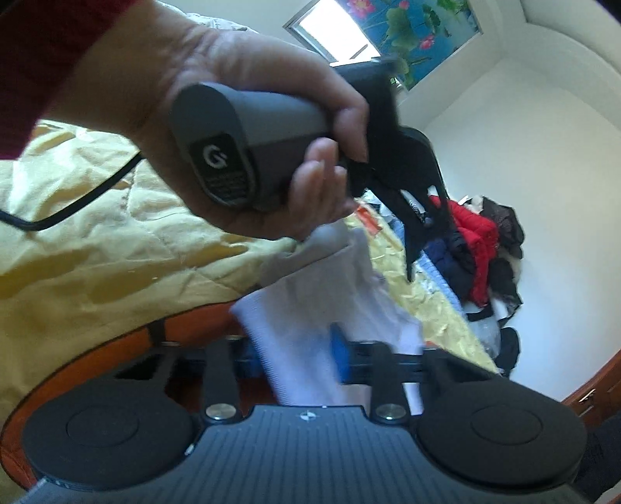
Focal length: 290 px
Looking at pixel column 103, row 235 and pixel column 413, row 94, the camera sits closer to pixel column 103, row 235.
Weighing pixel column 336, row 37 against pixel column 500, row 299 for camera distance, the nearer is pixel column 500, row 299.
Comparing how far pixel column 263, row 177 and pixel column 432, row 87 are from the camera, the nearer is pixel column 263, row 177.
From where the picture was taken, pixel column 123, row 182 is about 0.14 metres away.
The vector from pixel column 123, row 182 to pixel column 263, row 177 has a length of 0.12 metres.
